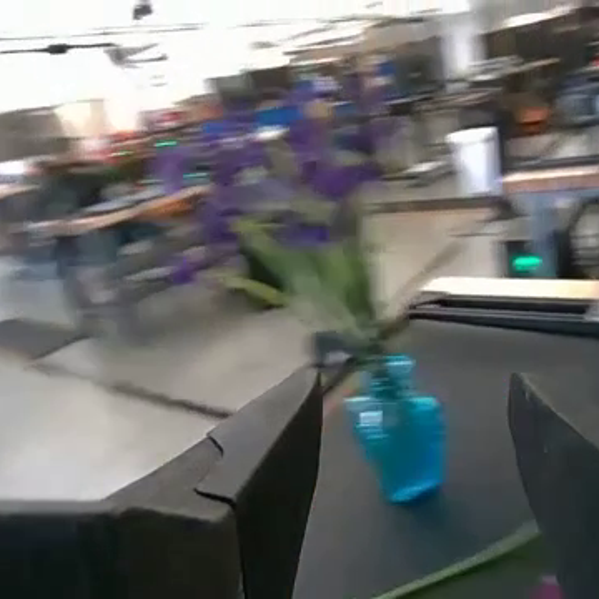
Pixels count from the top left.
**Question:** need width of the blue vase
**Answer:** 7.7 centimetres

